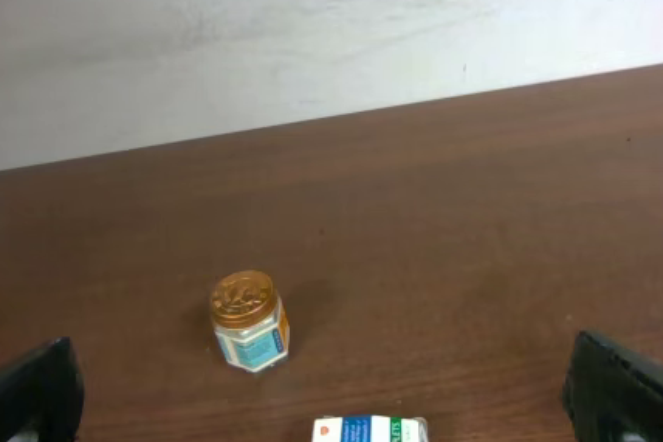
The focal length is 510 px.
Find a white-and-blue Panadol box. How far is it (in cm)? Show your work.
Position in the image: (352, 438)
Edges: (313, 438), (426, 438)
Size in pixels = 426 - 313 = 113 px
Actual size ≈ 5.2 cm
Depth = focal length × actual size / size in pixels = 510 × 5.2 / 113 = 23.5 cm
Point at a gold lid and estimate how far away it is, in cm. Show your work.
Position in the image: (242, 298)
Edges: (211, 299), (276, 299)
Size in pixels = 276 - 211 = 65 px
Actual size ≈ 3.8 cm
Depth = focal length × actual size / size in pixels = 510 × 3.8 / 65 = 29.8 cm
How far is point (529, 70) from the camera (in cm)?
60.5
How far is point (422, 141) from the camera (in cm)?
52.9
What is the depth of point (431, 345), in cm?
30.3
